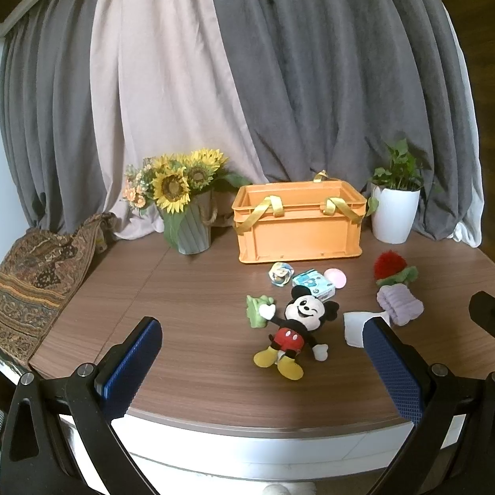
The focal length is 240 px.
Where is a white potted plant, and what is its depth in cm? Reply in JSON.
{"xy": [404, 182], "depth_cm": 54.3}
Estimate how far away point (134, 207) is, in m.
0.502
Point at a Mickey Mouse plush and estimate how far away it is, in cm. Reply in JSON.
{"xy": [305, 313], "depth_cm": 35.5}
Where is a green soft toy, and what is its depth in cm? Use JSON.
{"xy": [257, 322], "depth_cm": 37.8}
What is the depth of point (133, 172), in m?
0.502
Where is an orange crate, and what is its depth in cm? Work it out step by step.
Pixel: (303, 234)
Endpoints: (235, 224), (361, 217)
Apparent size = sqrt((361 - 235)^2 + (224 - 217)^2) = 126 px
True size: about 27.4 cm
Depth = focal length * true size / apparent size = 240 * 27.4 / 126 = 52.2 cm
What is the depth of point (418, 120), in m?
0.491
